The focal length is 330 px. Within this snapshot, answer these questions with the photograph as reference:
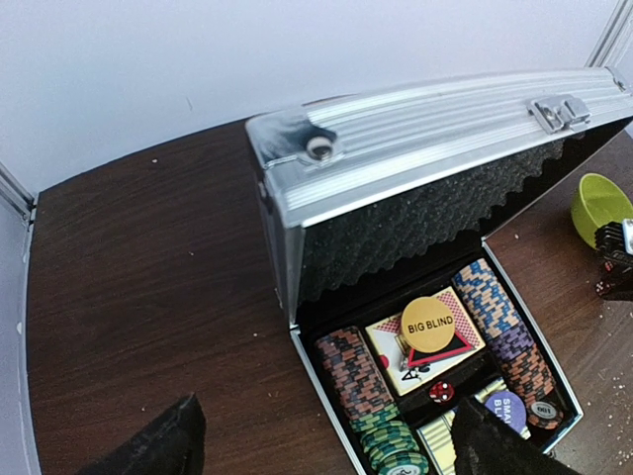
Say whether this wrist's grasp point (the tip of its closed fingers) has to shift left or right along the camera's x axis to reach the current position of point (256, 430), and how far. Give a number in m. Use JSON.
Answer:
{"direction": "left", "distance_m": 0.059}

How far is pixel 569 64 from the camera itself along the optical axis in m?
0.542

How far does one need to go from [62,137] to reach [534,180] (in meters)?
0.528

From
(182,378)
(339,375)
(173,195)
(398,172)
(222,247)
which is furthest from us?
(173,195)

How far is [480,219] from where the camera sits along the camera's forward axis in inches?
11.10

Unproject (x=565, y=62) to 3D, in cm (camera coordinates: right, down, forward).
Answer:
(53.5, -41.1, 53.3)

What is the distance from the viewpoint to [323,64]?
1.341 ft

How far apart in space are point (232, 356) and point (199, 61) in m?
0.335

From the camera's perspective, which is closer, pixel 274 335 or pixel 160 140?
pixel 274 335

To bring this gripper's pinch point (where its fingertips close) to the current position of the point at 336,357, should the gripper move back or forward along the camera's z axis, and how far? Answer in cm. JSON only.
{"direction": "forward", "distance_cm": 14.9}

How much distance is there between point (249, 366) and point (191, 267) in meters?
0.118

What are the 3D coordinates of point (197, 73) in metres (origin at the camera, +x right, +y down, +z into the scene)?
(-0.159, -0.214, 0.354)

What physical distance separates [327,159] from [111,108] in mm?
410

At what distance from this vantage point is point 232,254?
32.8cm

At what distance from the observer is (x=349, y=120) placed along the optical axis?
0.079 metres

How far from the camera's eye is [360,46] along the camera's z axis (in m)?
0.398

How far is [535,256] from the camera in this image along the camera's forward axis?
0.339m

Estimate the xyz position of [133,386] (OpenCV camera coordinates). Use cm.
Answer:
(-18.1, 13.1, 25.9)

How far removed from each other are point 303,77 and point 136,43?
8.82 inches

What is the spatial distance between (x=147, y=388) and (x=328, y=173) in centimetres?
28.9

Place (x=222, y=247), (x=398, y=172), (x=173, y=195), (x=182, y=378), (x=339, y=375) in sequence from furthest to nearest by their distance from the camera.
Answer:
(x=173, y=195), (x=222, y=247), (x=182, y=378), (x=339, y=375), (x=398, y=172)

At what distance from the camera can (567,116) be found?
8.3cm

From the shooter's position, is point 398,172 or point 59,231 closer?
point 398,172

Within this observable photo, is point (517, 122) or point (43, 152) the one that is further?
point (43, 152)

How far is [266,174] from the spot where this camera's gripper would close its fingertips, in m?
0.074

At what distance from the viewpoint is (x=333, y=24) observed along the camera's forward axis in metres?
0.357

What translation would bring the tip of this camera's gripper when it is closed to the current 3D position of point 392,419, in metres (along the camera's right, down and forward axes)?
(0.049, 0.076, 0.132)
